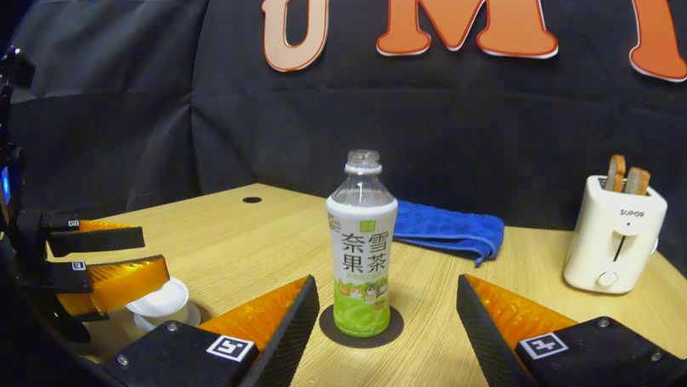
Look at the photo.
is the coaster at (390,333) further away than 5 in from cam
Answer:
Yes.
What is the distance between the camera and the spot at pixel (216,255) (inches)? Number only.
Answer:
17.0
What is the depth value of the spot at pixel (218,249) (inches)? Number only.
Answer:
17.7
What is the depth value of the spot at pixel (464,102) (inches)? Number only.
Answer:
16.9
